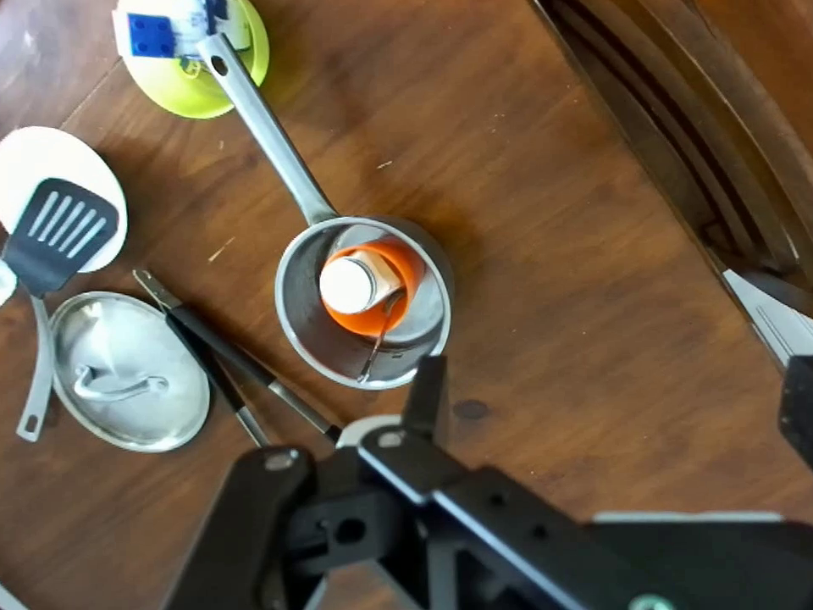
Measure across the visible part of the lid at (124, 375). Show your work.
True size: about 19.4 cm
Opposite edges: (69, 301), (178, 447)
Size in the image = sqrt((178 - 69)^2 + (447 - 301)^2) = 182 px
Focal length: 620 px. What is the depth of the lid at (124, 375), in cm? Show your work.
Distance from the camera = focal length * true size / size in the image = 620 * 19.4 / 182 = 66.1 cm
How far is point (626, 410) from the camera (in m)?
0.61
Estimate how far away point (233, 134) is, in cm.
57.4
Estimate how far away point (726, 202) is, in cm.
62.1
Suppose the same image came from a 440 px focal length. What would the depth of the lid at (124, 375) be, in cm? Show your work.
Distance from the camera = focal length * true size / size in the image = 440 * 19.4 / 182 = 46.9 cm
